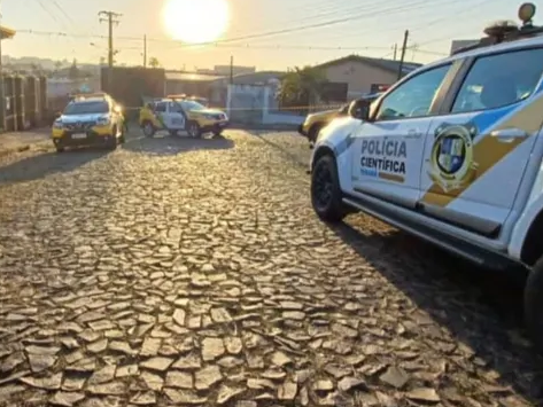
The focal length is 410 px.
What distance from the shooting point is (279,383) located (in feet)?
7.52

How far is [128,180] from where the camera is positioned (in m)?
7.69

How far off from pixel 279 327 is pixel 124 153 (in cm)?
1031

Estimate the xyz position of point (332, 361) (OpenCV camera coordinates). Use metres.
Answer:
(0.32, 0.92, 2.55)

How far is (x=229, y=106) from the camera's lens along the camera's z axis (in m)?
29.0

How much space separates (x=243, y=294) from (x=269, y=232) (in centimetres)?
168

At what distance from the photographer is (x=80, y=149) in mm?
12332

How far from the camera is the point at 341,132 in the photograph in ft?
17.1

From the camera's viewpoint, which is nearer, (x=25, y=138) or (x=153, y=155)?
(x=153, y=155)

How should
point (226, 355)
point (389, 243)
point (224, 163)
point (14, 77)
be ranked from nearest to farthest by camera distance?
point (226, 355) < point (389, 243) < point (224, 163) < point (14, 77)

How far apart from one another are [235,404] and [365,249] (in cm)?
277

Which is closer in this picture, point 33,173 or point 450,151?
point 450,151

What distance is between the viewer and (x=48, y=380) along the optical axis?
2.08 m

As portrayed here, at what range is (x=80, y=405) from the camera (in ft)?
6.32

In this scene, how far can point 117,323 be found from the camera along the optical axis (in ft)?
8.87

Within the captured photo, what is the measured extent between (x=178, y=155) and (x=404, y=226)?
28.8 ft

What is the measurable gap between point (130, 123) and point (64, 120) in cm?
1377

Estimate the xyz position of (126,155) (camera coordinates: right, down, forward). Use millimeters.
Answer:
(-4282, -1417, 11322)

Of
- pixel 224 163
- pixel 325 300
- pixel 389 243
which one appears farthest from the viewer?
pixel 224 163

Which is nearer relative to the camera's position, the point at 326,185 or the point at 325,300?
the point at 325,300

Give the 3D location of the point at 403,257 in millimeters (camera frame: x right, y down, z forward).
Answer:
(1230, 519, 4405)

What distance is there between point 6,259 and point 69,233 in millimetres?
916

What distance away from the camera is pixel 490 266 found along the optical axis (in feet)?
9.78
